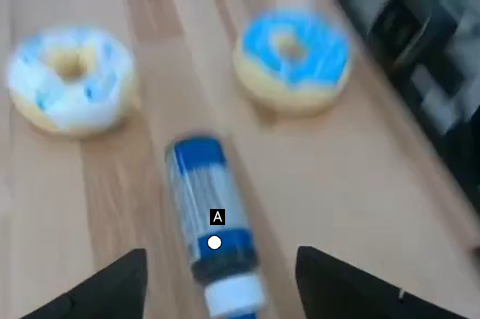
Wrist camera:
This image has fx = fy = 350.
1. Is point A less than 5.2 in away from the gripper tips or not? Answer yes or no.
Yes
